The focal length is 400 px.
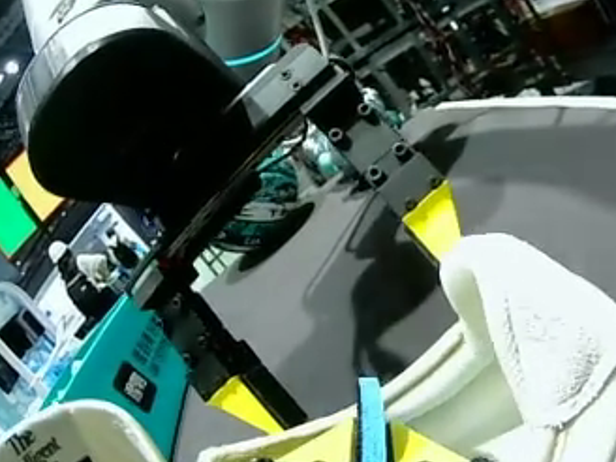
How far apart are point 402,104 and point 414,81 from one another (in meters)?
0.166

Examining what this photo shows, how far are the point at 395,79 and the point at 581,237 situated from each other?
2.280 meters

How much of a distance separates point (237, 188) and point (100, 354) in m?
0.358

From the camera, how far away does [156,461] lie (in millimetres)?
100

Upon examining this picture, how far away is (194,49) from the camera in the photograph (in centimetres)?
12.2

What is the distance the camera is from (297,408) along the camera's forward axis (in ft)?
0.537

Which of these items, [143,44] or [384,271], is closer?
[143,44]

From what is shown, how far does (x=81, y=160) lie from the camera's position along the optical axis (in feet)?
0.389

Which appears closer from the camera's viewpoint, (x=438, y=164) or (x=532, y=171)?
(x=532, y=171)

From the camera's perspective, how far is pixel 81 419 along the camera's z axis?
0.097 m

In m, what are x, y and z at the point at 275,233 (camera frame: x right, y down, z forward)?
(-0.061, 0.005, 0.740)

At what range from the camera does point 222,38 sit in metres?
0.288

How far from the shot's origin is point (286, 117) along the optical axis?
147 millimetres

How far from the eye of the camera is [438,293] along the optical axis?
0.931ft

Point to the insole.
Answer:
(370, 414)

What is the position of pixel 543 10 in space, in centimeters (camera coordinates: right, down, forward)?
(189.0, -202.4, 263.3)

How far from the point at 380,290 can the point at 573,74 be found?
2870 millimetres

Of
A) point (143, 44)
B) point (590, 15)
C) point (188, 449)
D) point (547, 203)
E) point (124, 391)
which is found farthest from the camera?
point (590, 15)
